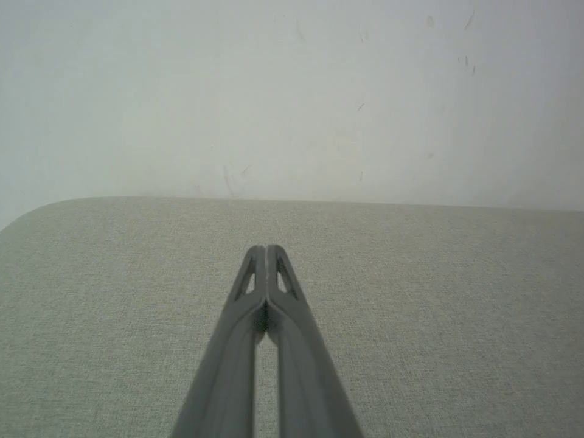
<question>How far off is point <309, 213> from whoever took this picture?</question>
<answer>Depth: 42.1 centimetres.</answer>
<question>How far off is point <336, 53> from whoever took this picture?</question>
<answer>Depth: 50.1 centimetres.</answer>
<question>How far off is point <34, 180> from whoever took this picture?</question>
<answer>Depth: 57.2 centimetres.</answer>
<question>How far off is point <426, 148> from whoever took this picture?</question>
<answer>Depth: 59.2 centimetres.</answer>
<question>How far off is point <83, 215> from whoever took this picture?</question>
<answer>Depth: 39.1 centimetres.</answer>
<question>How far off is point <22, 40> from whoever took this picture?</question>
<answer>Depth: 45.1 centimetres.</answer>
